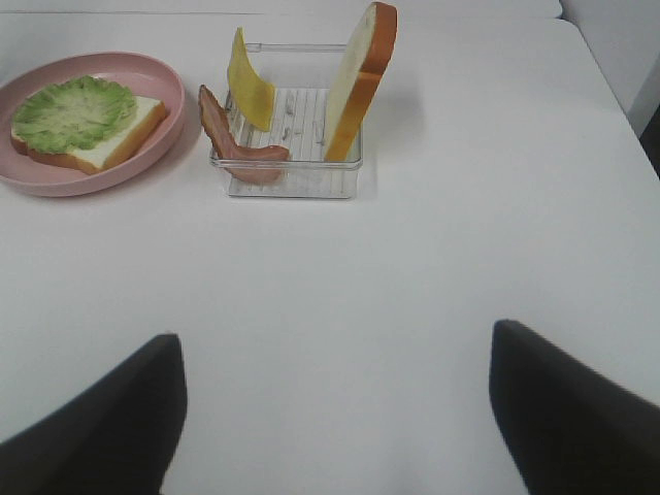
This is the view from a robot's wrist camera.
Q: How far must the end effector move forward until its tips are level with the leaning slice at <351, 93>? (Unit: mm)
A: 349 mm
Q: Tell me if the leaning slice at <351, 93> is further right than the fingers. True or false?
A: true
